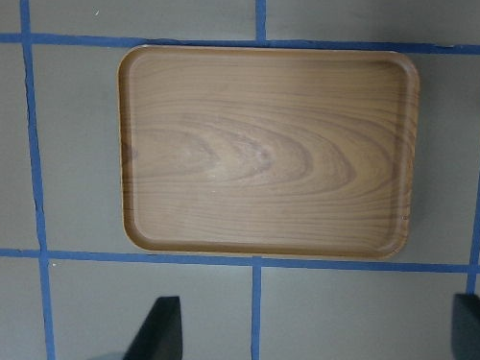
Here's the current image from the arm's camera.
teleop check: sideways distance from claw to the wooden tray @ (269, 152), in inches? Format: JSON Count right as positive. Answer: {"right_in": -0.9}
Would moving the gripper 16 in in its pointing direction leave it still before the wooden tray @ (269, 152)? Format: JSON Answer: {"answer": false}
